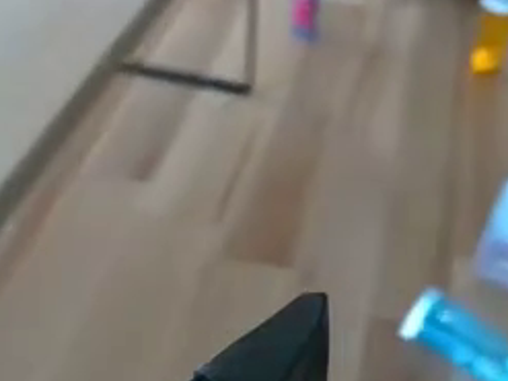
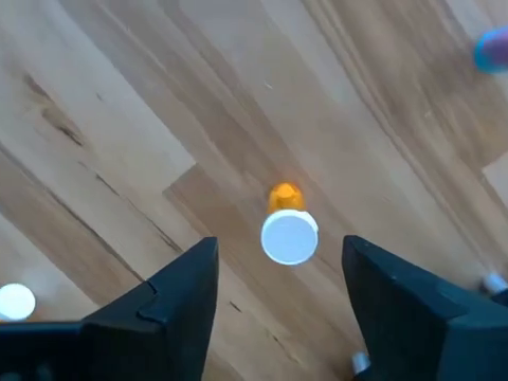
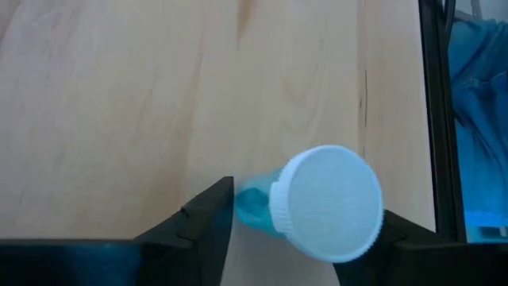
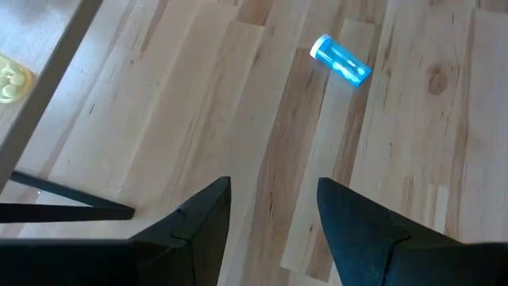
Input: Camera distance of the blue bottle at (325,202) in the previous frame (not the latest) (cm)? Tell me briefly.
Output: Somewhere near 6.0 centimeters.
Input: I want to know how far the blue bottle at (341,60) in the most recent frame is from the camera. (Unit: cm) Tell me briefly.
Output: Roughly 26.8 centimeters from the viewpoint.
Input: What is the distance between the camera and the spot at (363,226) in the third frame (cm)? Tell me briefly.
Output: The depth is 6.1 centimeters.
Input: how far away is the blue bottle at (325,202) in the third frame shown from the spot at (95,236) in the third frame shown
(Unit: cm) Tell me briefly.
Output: Straight line: 8.9 centimeters.
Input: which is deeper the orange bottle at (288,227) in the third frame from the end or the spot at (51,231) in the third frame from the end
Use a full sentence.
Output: My answer is the spot at (51,231) in the third frame from the end.
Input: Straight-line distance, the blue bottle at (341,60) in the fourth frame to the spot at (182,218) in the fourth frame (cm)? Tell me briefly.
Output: About 25.2 centimeters, straight-line.
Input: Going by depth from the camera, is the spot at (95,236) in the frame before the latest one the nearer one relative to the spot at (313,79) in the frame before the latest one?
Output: Yep
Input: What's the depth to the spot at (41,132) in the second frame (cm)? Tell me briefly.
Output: It's roughly 21.4 centimeters from the lens.
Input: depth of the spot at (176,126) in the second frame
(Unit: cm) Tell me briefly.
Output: About 20.7 centimeters from the camera.
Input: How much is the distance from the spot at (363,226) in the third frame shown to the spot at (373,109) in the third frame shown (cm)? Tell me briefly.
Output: Roughly 11.3 centimeters in a straight line.
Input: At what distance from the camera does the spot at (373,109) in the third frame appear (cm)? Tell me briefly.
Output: Looks like 15.6 centimeters.
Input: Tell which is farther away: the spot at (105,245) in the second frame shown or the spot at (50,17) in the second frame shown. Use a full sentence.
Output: I think the spot at (105,245) in the second frame shown.
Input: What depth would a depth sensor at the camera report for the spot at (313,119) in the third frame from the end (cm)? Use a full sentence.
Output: The camera is 20.1 centimeters from the spot at (313,119) in the third frame from the end.
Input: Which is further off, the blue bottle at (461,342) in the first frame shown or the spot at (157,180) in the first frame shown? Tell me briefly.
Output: It's the spot at (157,180) in the first frame shown.
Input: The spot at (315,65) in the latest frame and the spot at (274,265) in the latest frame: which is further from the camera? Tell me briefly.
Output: Farther: the spot at (315,65) in the latest frame
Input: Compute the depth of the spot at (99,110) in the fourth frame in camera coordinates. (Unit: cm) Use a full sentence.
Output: The spot at (99,110) in the fourth frame sits about 29.9 centimeters away.
